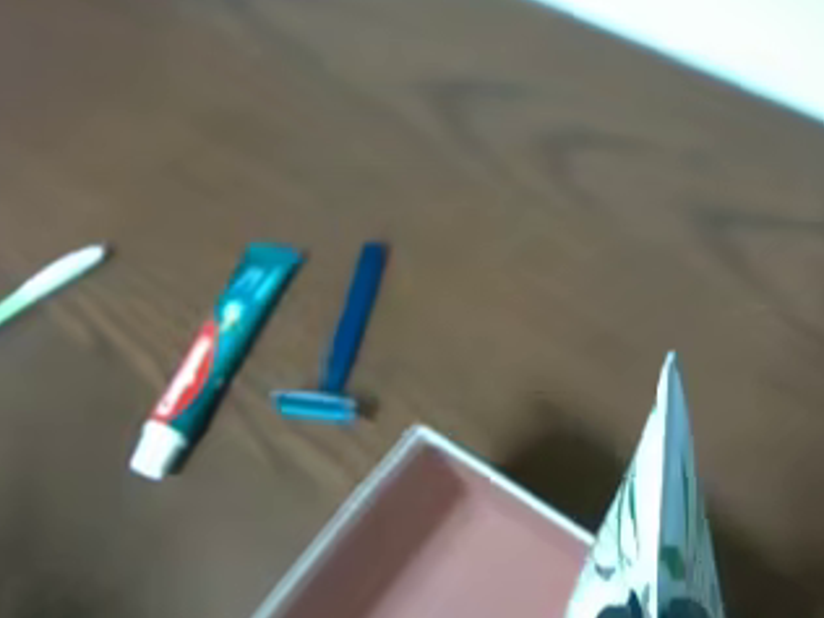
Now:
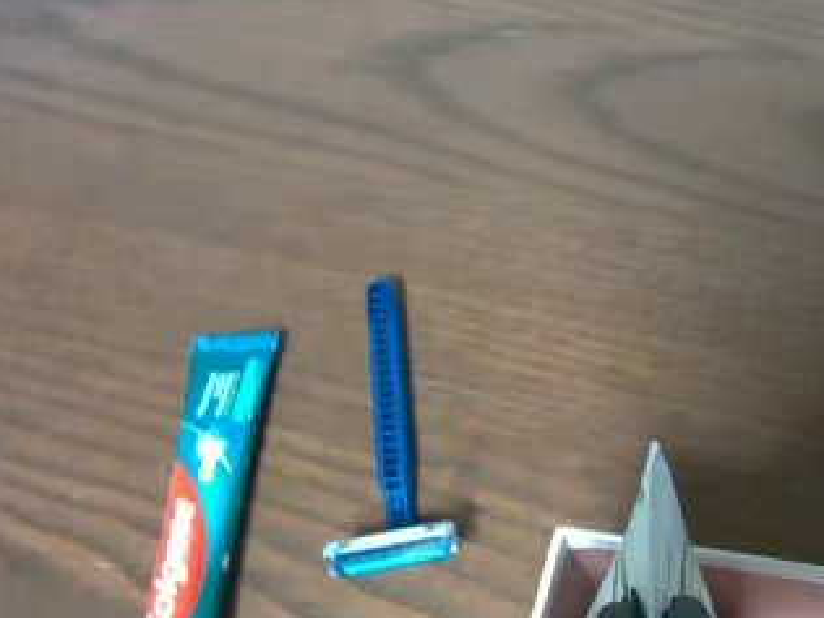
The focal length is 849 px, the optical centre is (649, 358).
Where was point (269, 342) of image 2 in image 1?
[294, 258]
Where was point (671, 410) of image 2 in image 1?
[521, 380]
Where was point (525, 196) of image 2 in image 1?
[490, 212]
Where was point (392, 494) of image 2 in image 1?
[330, 375]
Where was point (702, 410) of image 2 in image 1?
[541, 386]
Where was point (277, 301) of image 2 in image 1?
[309, 233]
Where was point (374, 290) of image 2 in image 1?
[369, 247]
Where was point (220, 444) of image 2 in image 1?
[239, 311]
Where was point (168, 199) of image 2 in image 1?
[267, 145]
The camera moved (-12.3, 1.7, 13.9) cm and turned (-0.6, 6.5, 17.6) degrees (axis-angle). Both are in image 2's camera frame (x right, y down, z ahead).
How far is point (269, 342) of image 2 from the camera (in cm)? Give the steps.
Same point in image 1: (294, 258)
Lens distortion: small
With the camera's turn undone = (294, 258) rotated by (0.6, -6.5, -17.6) degrees = (160, 377)
Disparity in x = 160 - 269 = -109 px
Pixels from centre = 160 - 649 = -489 px
Depth = (focal length · move right - pixels from centre · move ahead) / disparity = (849 · (-12.3) - (-489) · 13.9) / (-109) = (-10442.7 - (-6797.1)) / (-109) = -3645.6 / (-109) = 33.4 cm
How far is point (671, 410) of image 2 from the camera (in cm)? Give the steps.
Same point in image 1: (521, 380)
Lens distortion: small
With the camera's turn undone = (521, 380) rotated by (0.6, -6.5, -17.6) degrees = (434, 425)
Disparity in x = 434 - 671 = -237 px
Pixels from centre = 434 - 649 = -215 px
Depth = (focal length · move right - pixels from centre · move ahead) / disparity = (849 · (-12.3) - (-215) · 13.9) / (-237) = (-10442.7 - (-2988.5)) / (-237) = -7454.2 / (-237) = 31.5 cm
